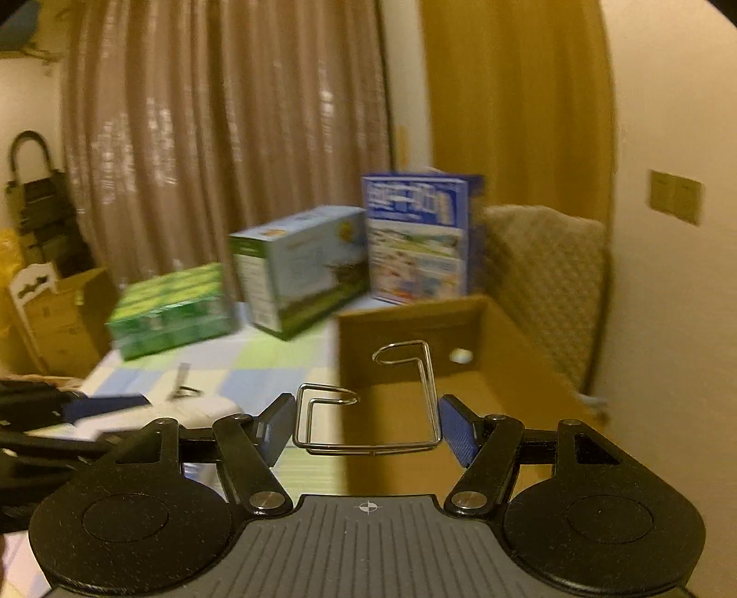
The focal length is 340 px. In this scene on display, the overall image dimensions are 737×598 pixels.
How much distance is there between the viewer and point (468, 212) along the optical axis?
56.0 cm

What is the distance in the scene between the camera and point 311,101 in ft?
4.198

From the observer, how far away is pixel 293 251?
610 mm

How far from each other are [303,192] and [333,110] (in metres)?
0.401

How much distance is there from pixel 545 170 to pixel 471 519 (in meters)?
0.833

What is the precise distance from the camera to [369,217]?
2.284ft

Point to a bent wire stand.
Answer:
(372, 448)

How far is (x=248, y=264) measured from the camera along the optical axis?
0.620m

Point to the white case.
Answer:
[152, 414]

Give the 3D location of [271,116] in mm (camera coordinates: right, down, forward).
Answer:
(-438, -918, 1332)

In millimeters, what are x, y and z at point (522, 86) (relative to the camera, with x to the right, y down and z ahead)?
(346, -519, 585)

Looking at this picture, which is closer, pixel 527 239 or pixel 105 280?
pixel 527 239

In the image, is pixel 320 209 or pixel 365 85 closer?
pixel 320 209

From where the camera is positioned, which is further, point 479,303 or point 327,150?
point 327,150

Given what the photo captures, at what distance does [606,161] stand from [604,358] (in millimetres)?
548

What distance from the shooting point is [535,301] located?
750 mm

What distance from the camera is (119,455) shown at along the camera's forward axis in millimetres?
63

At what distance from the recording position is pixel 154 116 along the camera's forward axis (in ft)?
4.074

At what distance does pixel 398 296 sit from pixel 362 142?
1.016 meters
